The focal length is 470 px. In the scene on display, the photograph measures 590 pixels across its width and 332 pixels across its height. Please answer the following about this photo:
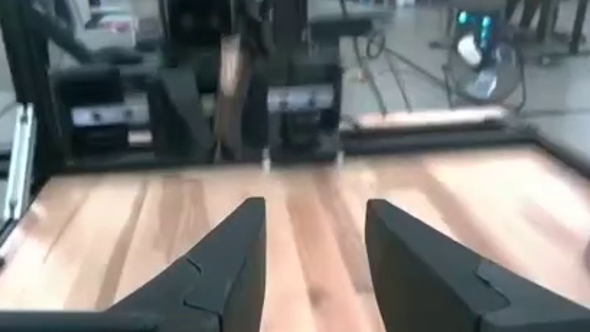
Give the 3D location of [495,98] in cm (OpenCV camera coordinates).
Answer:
(136.8, -46.3, 324.3)

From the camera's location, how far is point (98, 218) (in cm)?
54.1

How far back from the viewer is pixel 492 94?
10.601ft

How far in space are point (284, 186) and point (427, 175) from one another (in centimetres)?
19.4

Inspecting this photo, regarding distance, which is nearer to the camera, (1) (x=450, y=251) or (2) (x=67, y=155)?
(1) (x=450, y=251)

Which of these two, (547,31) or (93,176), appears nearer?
(93,176)

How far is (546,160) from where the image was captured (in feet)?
2.23

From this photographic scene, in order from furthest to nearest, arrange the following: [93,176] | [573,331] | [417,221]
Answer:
1. [93,176]
2. [417,221]
3. [573,331]

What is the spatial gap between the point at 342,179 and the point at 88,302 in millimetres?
343

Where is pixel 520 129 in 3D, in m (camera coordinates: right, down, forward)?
(0.351, -0.059, 0.746)

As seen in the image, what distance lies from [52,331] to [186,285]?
0.102 ft

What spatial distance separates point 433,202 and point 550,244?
0.13 metres

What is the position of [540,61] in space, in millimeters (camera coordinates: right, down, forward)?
(2052, -882, 3961)

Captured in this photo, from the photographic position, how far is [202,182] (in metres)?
0.62

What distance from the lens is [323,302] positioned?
0.42 metres

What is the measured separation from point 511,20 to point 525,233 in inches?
149.80

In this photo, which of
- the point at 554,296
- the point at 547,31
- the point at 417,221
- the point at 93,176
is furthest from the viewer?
the point at 547,31

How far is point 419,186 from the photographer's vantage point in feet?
2.00

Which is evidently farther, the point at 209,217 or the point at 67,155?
the point at 67,155

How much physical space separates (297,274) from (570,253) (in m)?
0.28

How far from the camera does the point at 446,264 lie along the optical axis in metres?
0.07

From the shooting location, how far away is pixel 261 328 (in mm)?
394

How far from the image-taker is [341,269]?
464 millimetres
